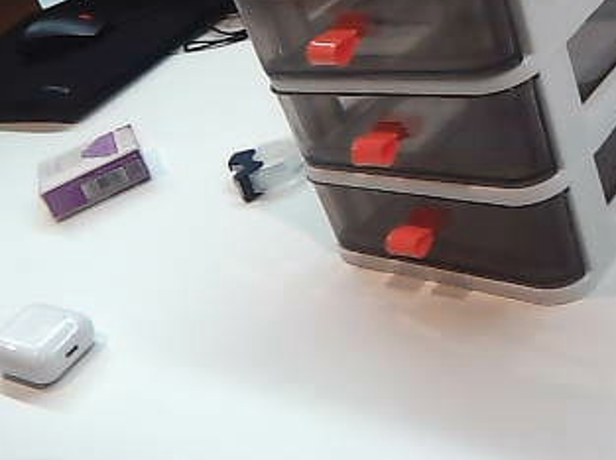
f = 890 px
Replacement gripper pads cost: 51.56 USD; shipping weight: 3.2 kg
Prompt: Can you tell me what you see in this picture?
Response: A drawer unit with dark see-through fronts and red handles stands on a white surface, with a small purple and white box, a clear item with a dark end, a rounded white case and a computer mouse on a black mat nearby.

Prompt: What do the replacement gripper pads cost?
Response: 51.56 USD

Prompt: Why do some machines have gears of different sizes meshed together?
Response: Meshing gears of different sizes lets a machine trade turning speed for turning force, or the other way round.

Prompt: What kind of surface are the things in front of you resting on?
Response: They are mostly on a smooth white tabletop.

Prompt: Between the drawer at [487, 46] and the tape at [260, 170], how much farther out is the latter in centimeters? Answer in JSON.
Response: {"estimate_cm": 24.3}

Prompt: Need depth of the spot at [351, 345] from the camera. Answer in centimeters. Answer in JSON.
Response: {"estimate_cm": 40.6}

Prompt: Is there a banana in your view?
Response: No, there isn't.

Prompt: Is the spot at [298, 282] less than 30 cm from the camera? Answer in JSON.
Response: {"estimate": false}

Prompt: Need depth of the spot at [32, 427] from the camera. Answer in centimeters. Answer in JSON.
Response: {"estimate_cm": 43.5}

